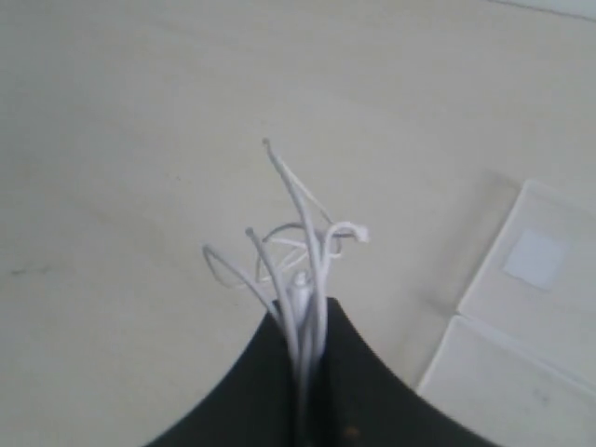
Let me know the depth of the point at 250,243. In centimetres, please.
33 cm
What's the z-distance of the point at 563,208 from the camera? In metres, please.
0.28 m
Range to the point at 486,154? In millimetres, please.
304 mm
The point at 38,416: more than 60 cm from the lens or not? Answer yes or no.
no
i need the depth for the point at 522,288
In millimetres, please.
265 mm
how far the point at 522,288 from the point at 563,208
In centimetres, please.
6 cm
